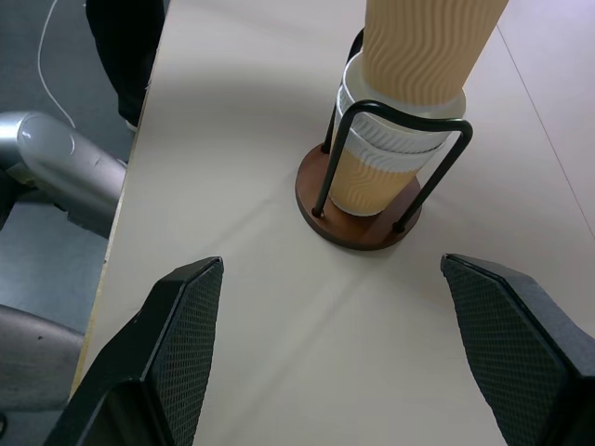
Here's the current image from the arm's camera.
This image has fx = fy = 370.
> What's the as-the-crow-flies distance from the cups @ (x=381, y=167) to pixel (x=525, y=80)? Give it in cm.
Around 32 centimetres
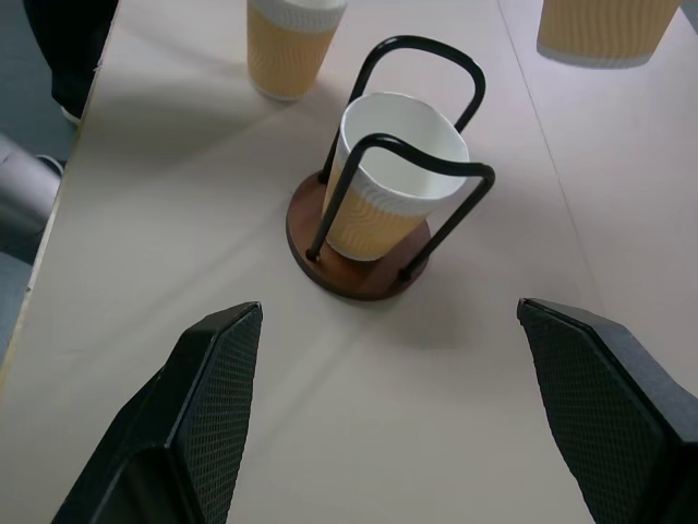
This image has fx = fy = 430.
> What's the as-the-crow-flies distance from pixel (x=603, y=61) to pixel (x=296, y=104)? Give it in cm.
Around 22 centimetres
